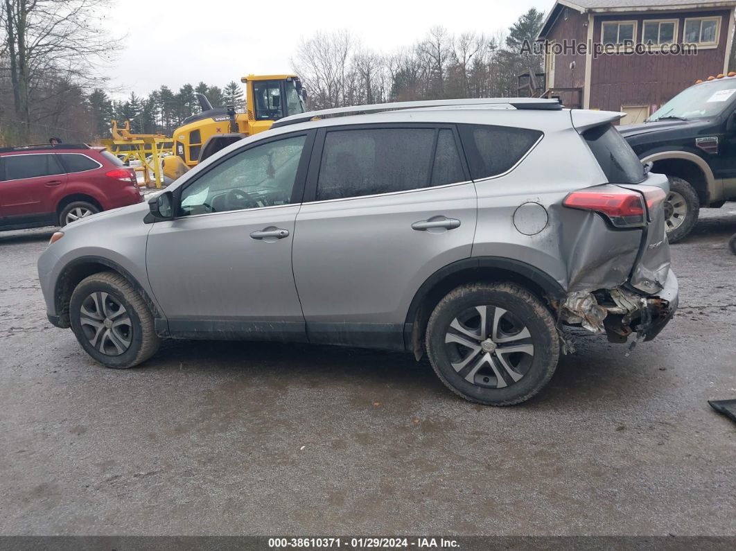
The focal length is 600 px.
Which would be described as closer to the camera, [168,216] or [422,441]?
[422,441]

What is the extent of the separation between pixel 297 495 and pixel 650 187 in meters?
2.73

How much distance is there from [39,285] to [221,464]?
5.89m

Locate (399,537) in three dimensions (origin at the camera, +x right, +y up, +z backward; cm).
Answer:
(14, -114, -261)

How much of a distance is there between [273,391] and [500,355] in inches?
62.5

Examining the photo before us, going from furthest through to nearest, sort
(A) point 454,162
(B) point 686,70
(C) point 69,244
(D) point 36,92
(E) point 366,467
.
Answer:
1. (D) point 36,92
2. (B) point 686,70
3. (C) point 69,244
4. (A) point 454,162
5. (E) point 366,467

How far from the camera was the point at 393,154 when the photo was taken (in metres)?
3.91

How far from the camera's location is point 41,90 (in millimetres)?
33594

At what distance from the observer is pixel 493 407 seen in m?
3.75

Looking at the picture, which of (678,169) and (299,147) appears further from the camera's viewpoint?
(678,169)

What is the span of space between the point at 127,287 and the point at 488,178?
2.79 m

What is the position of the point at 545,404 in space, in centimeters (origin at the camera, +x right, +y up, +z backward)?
(111, -81, -377)

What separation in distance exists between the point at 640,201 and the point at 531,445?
4.91 feet

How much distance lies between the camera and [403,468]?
123 inches

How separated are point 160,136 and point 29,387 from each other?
69.6ft

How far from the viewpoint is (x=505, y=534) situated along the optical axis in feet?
8.52

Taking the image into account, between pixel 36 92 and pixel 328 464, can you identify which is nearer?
pixel 328 464

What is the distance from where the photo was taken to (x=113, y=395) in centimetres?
422

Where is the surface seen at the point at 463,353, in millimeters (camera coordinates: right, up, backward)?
(606, -494, -3807)

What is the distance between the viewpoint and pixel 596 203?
3.36 metres

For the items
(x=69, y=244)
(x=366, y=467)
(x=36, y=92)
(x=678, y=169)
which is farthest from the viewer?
(x=36, y=92)

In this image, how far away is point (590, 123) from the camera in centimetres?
367

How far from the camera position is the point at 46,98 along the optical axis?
33.8m
